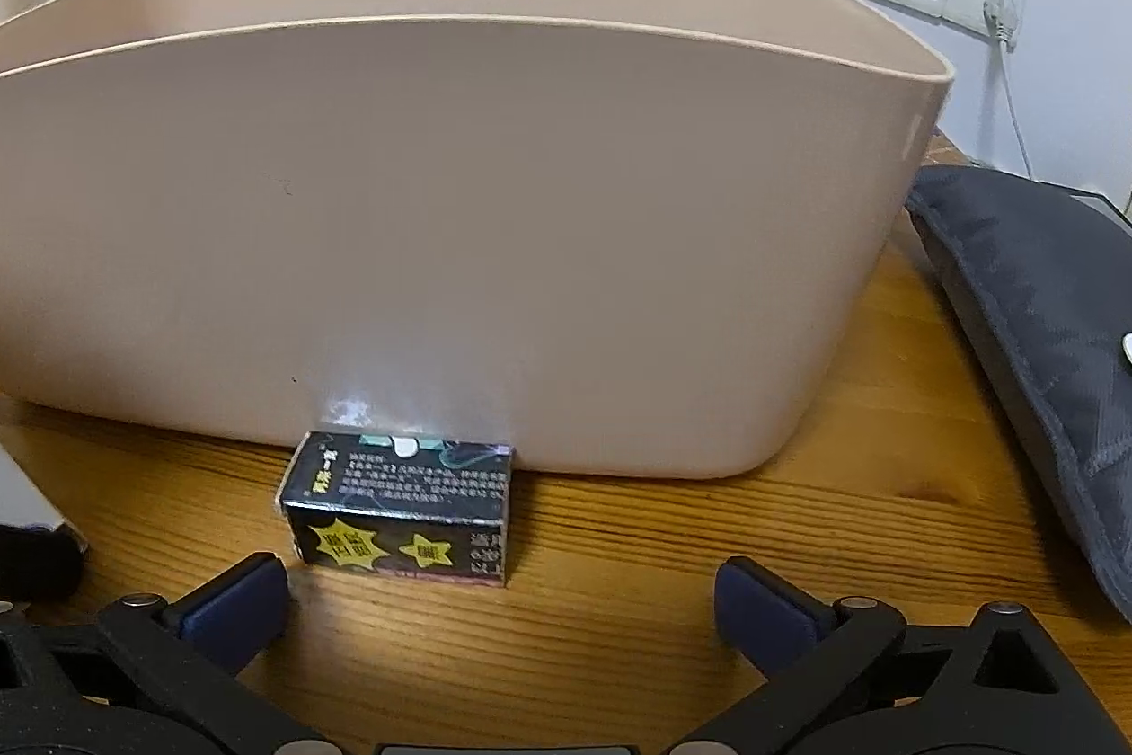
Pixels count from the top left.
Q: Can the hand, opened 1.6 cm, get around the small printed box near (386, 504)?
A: No.
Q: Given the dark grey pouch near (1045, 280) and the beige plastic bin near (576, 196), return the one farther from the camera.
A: The dark grey pouch.
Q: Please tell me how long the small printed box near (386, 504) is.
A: 5.1 cm.
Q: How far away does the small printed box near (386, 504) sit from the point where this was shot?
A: 14.3 cm.
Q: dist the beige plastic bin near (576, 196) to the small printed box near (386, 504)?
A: 7.6 cm.
